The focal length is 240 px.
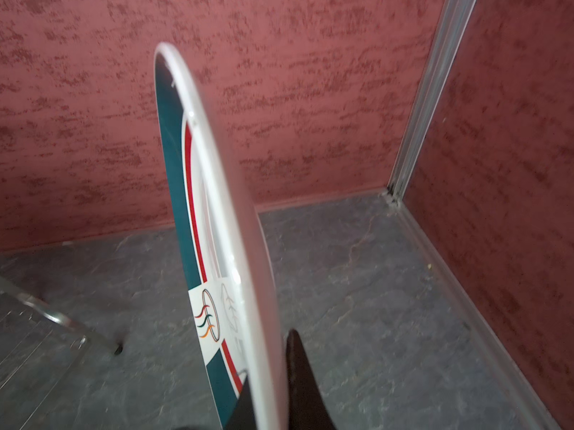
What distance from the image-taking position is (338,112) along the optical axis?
515 millimetres

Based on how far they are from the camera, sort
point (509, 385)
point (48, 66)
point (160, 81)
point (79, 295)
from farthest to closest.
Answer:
point (79, 295) → point (509, 385) → point (48, 66) → point (160, 81)

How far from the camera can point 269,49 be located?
40.7 centimetres

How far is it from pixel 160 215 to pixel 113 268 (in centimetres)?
15.5

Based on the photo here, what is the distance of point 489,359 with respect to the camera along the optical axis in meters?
0.414

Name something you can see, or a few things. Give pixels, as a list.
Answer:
- teal-rimmed plate (210,223)

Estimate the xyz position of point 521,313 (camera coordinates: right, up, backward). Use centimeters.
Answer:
(38.1, -15.0, -42.0)

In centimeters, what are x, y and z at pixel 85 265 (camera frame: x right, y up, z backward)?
(-47.7, -11.2, -55.3)

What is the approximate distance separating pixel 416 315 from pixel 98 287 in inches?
25.59

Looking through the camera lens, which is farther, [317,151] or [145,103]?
[317,151]

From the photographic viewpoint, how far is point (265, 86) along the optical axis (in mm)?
447

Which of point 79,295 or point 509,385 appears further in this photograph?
point 79,295

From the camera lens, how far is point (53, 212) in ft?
1.827

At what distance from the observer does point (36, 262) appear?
0.565 meters

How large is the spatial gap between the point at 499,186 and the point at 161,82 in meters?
0.512

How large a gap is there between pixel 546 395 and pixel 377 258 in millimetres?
301

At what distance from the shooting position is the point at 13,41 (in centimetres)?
33.4

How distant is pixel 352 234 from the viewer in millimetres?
577
